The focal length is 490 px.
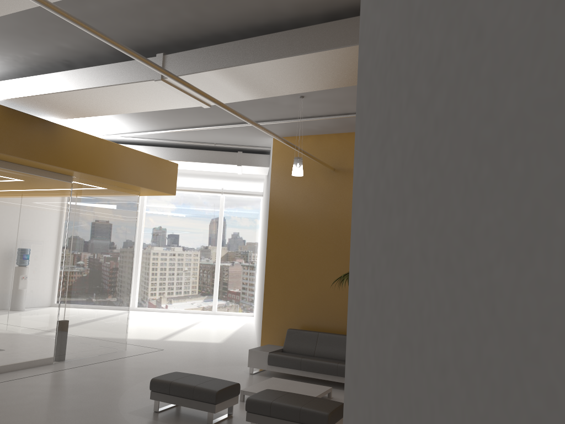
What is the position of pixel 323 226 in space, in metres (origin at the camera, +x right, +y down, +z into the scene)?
(0.78, 0.28, 9.34)

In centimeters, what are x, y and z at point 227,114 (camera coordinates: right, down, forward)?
(-97, -172, 864)

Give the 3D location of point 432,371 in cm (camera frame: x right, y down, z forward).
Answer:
(29, 31, 95)

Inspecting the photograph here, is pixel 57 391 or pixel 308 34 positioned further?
pixel 57 391

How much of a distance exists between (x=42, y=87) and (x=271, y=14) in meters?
3.56

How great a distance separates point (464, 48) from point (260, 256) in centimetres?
1356

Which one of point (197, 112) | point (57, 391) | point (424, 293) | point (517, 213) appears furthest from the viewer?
point (197, 112)

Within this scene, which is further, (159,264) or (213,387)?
(159,264)

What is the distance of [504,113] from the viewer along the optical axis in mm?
737

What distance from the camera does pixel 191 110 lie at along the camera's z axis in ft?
27.9

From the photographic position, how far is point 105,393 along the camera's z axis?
22.4 feet

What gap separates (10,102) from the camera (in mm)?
7128

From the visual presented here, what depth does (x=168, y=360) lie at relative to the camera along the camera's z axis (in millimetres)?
9298

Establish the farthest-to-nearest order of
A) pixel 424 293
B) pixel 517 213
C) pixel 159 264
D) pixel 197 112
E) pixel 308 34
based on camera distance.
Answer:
pixel 159 264
pixel 197 112
pixel 308 34
pixel 424 293
pixel 517 213

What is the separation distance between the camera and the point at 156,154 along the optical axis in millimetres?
11014

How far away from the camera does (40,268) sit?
8.23 metres

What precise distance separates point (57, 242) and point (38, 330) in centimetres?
151

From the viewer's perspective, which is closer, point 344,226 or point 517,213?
point 517,213

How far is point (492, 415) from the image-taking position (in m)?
0.71

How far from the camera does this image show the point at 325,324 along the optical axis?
9.09 m

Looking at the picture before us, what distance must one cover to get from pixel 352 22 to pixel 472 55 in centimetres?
423

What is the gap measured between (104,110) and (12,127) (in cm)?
139

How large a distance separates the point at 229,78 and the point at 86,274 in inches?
209
